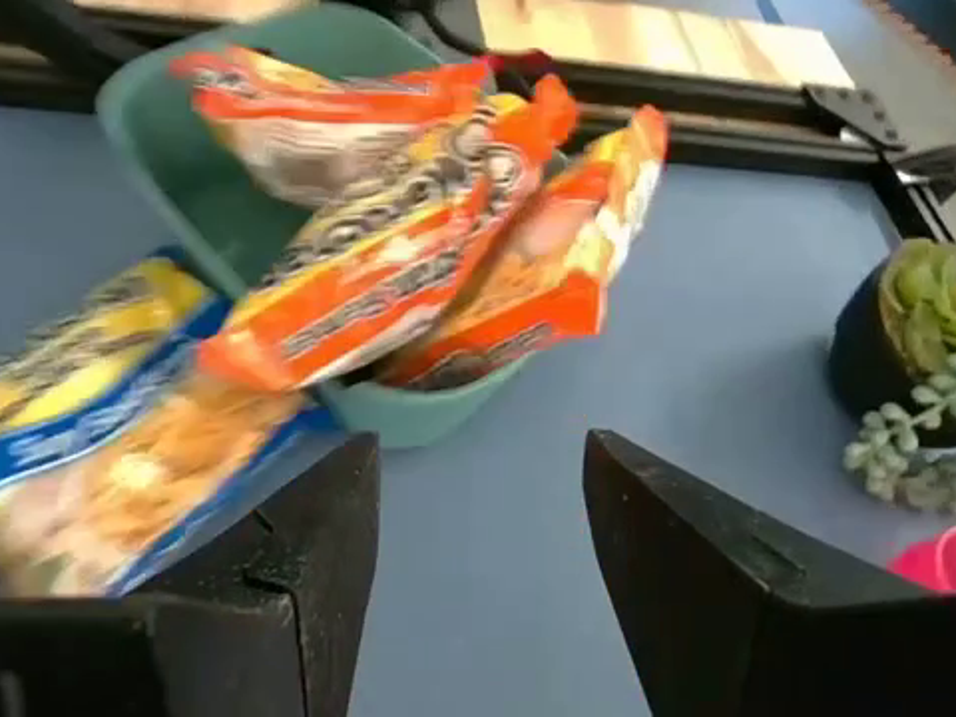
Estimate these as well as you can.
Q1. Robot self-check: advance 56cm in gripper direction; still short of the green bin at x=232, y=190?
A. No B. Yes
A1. A

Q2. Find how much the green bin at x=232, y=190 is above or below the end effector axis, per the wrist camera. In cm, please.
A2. 1.8cm up

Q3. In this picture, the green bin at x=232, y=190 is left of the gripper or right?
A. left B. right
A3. A

